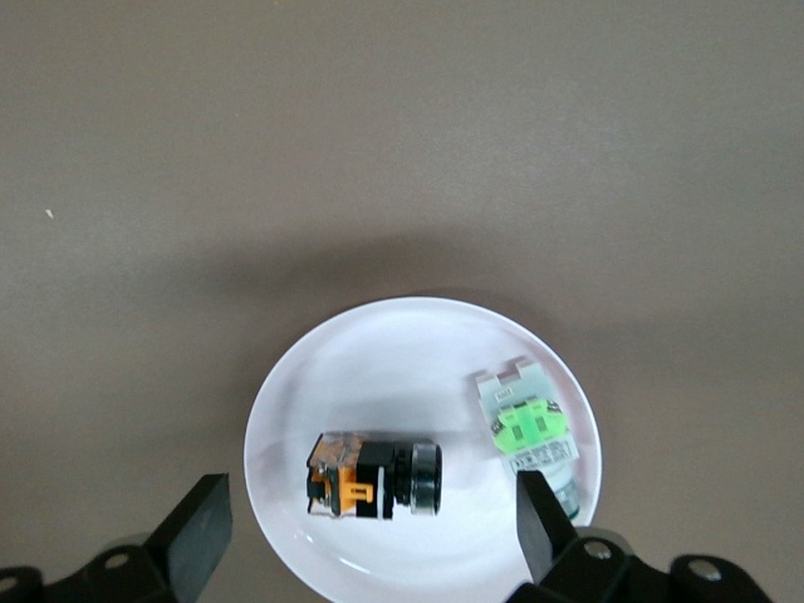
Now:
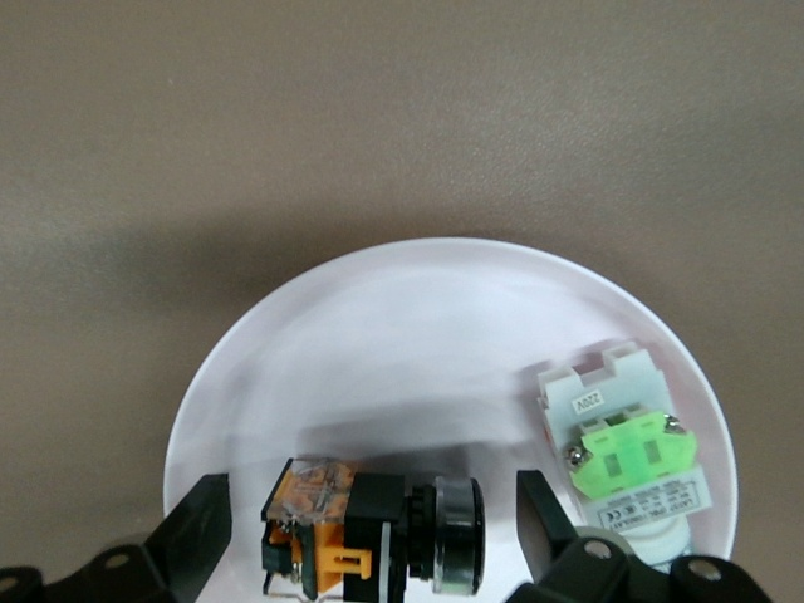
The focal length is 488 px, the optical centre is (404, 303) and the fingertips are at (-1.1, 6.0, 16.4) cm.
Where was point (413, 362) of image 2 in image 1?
[398, 371]
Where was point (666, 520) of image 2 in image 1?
[553, 466]
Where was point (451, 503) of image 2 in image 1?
[422, 458]
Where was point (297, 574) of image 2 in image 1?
[328, 500]
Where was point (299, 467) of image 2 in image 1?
[327, 439]
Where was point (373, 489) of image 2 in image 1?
[374, 450]
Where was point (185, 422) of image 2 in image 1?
[257, 410]
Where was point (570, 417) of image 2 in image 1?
[493, 404]
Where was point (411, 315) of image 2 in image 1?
[397, 343]
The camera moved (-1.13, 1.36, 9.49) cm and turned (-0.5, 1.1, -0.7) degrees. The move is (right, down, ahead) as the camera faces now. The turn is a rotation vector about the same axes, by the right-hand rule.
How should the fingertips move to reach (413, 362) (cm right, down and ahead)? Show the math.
Match in image 1: (398, 371)
Lens distortion: small
Corrected for the turn = (398, 371) rotated by (0.5, -1.1, 0.7) degrees = (388, 367)
Parallax in x = 388 − 413 = -25 px
Pixels from centre = 388 − 404 = -16 px
Depth = (focal length × move right − pixels from centre × move ahead) ÷ parallax = (488 × (-1.13) − (-16) × 9.49) ÷ (-25) = (-551.44 − (-151.84)) ÷ (-25) = -399.6 ÷ (-25) = 16.0 cm
Right of the camera = (x − centre x) × depth ÷ focal length = (413 − 404) × 16.0 ÷ 488 = 0.3 cm
Down from the camera = (y − centre y) × depth ÷ focal length = (362 − 303) × 16.0 ÷ 488 = 1.9 cm
From the fingertips = (right, down, depth) − fingertips = (0.3, 1.9, 16.0) − (-1.1, 6.0, 16.4) = (1.4, -4.1, -0.4) cm
If I closed now, would that point be between the fingertips? no
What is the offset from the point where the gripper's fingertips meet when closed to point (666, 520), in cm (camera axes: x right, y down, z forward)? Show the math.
Match in image 1: (553, 466)
Lens distortion: small
Corrected for the turn = (553, 466) rotated by (0.5, -1.1, 0.7) degrees = (540, 462)
Parallax in x = 540 − 666 = -126 px
Pixels from centre = 540 − 404 = 136 px
Depth = (focal length × move right − pixels from centre × move ahead) ÷ parallax = (488 × (-1.13) − 136 × 9.49) ÷ (-126) = (-551.44 − 1290.64) ÷ (-126) = -1842.08 ÷ (-126) = 14.6 cm
Right of the camera = (x − centre x) × depth ÷ focal length = (666 − 404) × 14.6 ÷ 488 = 7.8 cm
Down from the camera = (y − centre y) × depth ÷ focal length = (520 − 303) × 14.6 ÷ 488 = 6.5 cm
From the fingertips = (right, down, depth) − fingertips = (7.8, 6.5, 14.6) − (-1.1, 6.0, 16.4) = (8.9, 0.5, -1.8) cm
If I closed now, would that point be between the fingertips? no
